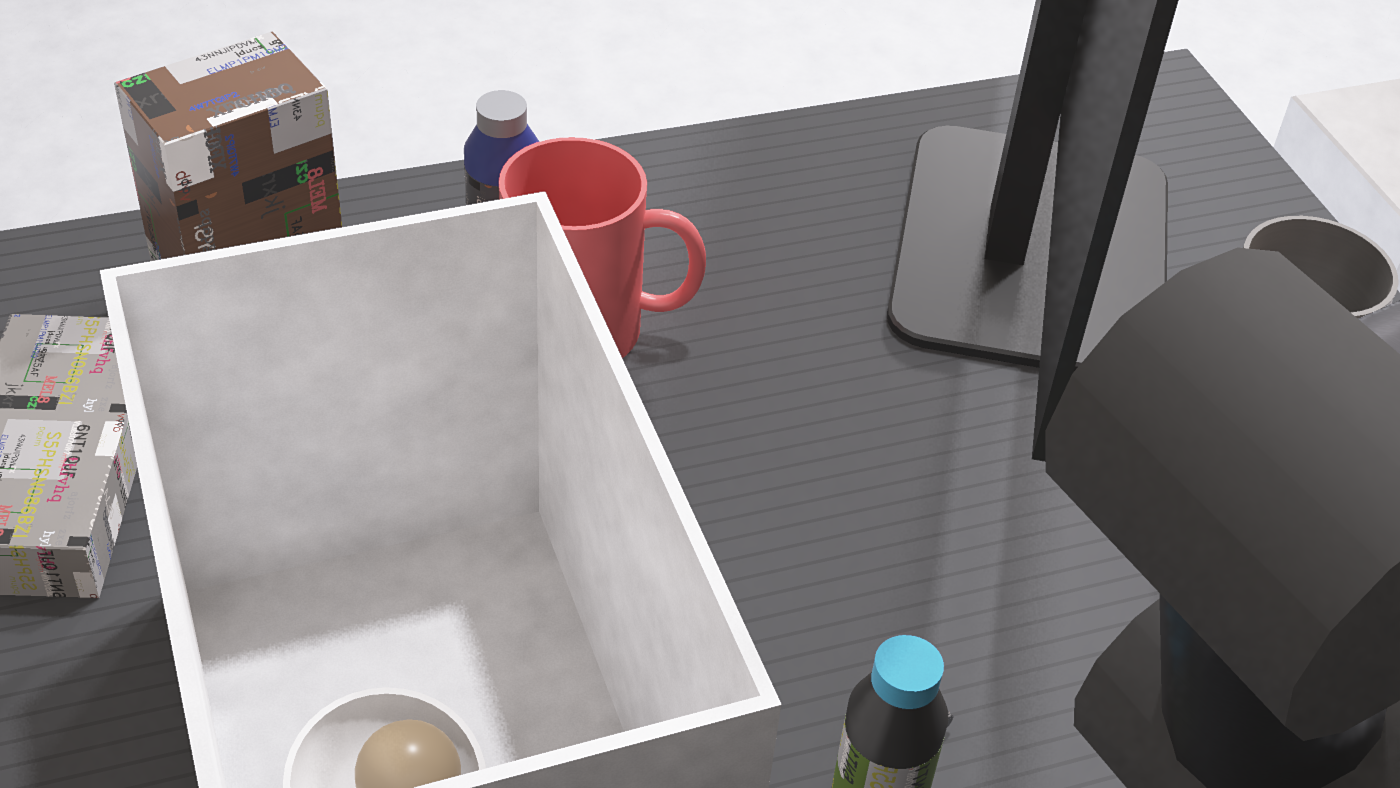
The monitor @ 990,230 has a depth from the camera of 1136 millimetres.
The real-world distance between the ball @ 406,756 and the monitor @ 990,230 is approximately 534 millimetres.
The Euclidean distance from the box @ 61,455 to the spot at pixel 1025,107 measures 573 millimetres.
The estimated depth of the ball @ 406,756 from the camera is 783 millimetres.
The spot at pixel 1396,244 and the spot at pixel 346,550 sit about 1643 millimetres from each other.
